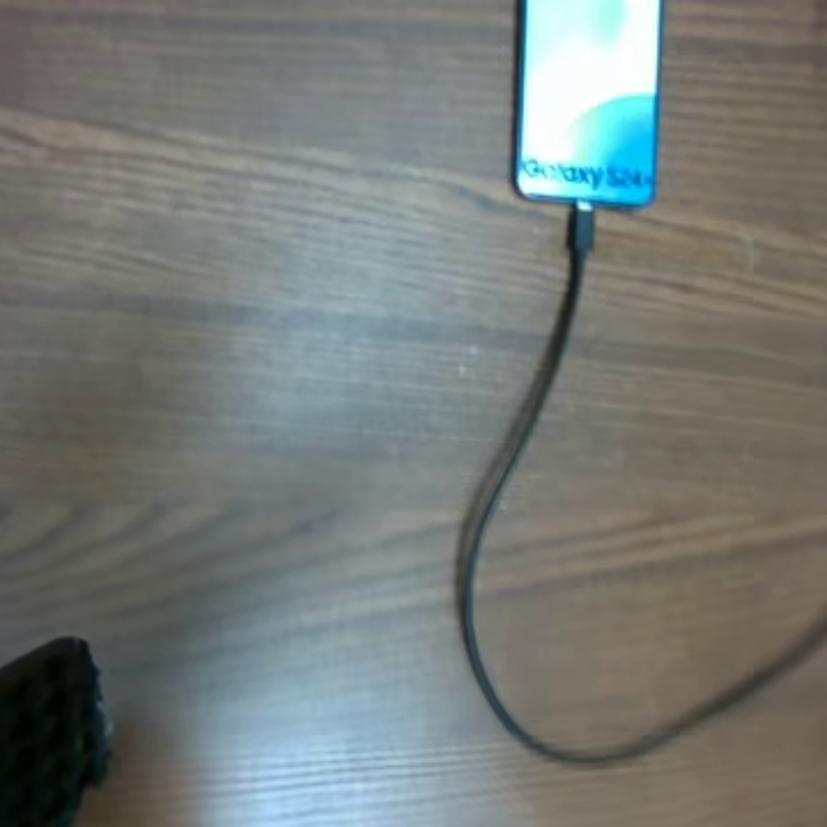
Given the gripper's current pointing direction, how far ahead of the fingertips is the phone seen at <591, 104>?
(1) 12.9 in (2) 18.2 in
1
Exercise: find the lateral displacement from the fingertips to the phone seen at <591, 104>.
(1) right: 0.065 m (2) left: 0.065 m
1
